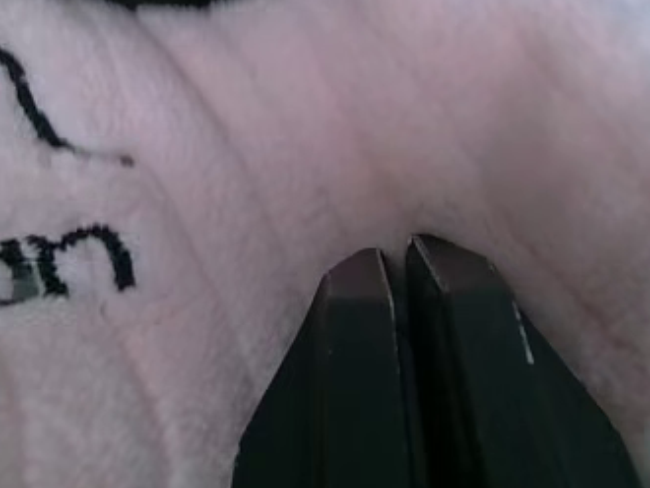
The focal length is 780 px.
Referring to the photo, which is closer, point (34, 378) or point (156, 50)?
point (34, 378)

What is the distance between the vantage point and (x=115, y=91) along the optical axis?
0.340 ft

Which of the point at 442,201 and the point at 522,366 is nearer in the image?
the point at 522,366

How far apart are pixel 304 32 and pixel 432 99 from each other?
0.081 ft

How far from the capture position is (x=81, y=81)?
0.104 meters

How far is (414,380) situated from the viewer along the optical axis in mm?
71

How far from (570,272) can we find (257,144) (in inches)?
1.74

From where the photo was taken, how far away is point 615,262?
8.0 cm

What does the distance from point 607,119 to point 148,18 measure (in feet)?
0.211

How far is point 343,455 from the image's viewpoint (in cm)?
6.0

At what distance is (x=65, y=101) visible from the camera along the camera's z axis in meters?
0.102

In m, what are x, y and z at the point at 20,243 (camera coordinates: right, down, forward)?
(-0.035, 0.000, 0.089)

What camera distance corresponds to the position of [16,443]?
0.241 ft

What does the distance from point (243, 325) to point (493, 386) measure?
0.111 feet

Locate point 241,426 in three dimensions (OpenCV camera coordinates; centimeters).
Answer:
(-0.8, 1.8, 7.8)

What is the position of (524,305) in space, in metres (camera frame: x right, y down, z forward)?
(0.021, 0.007, 0.082)

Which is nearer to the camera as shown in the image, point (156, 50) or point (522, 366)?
point (522, 366)

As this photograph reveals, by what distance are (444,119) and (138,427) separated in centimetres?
5.1

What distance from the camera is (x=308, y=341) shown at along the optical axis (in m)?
0.070

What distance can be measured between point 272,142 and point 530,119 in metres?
0.034

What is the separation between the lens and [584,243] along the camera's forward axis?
83 millimetres
